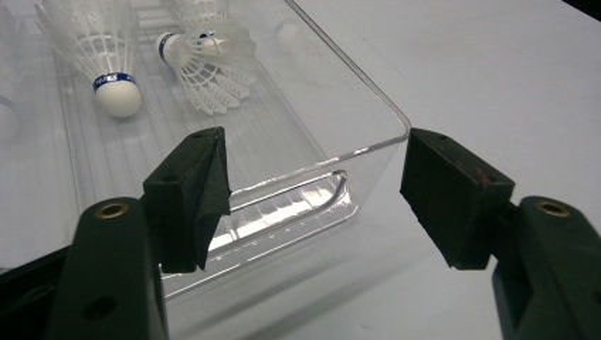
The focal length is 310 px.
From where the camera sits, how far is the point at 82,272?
0.183 ft

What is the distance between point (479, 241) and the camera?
0.274 feet

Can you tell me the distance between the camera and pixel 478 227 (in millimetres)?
82

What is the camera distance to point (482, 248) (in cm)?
8.4

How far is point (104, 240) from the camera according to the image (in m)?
0.063

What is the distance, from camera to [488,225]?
0.082 metres

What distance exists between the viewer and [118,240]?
6.3cm
